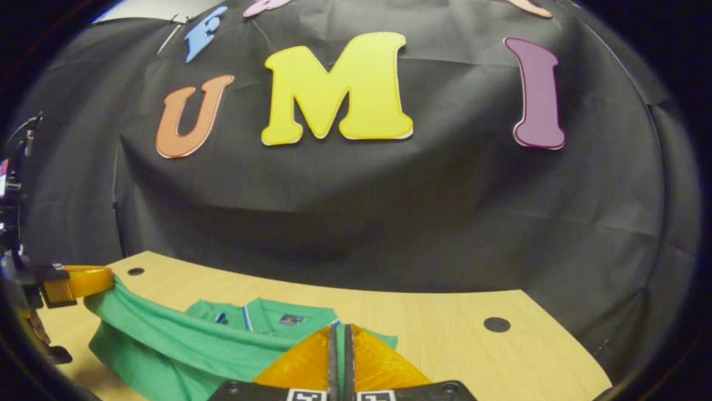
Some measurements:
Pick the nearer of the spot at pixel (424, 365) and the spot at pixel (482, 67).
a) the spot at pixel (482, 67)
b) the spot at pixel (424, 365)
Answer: b) the spot at pixel (424, 365)
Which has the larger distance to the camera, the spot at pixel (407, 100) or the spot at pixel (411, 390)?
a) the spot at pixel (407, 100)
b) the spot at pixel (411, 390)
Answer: a) the spot at pixel (407, 100)
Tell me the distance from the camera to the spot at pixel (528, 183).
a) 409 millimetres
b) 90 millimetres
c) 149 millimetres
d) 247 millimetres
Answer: a) 409 millimetres
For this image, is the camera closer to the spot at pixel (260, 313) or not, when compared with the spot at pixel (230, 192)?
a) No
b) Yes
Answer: b) Yes
